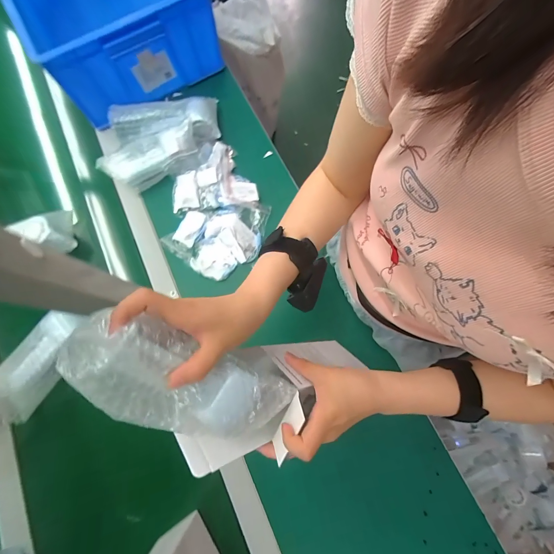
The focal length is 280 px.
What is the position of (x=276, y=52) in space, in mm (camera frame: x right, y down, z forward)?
(-2, -666, 836)

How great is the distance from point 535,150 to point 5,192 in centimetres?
103.0

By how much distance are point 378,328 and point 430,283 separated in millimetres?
226

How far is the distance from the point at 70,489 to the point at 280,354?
53.9 centimetres

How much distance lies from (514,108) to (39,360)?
0.636m

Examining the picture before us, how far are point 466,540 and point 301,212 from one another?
54.2 cm

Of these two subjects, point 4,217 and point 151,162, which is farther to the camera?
point 4,217

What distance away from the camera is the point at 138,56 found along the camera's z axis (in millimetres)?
551

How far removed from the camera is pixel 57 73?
20.05 inches

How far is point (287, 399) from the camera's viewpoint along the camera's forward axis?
0.279 metres

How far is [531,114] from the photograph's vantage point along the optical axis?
12.5 cm

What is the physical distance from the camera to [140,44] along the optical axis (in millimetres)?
532

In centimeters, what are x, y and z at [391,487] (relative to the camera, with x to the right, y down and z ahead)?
(18.2, 33.4, 44.8)

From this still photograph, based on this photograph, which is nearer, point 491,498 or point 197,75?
point 197,75

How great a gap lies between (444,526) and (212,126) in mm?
786

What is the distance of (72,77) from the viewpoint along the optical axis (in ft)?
1.727

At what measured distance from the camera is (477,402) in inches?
11.23

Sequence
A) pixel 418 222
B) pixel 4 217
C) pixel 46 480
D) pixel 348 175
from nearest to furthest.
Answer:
pixel 418 222, pixel 348 175, pixel 46 480, pixel 4 217

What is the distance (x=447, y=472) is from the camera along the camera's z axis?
0.431 metres

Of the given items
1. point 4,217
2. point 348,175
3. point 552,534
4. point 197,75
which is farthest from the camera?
point 552,534

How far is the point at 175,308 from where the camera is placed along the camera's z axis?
8.85 inches

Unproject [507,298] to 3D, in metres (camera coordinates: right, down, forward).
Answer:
(0.143, 0.013, 0.175)

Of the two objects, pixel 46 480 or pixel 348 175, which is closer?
pixel 348 175
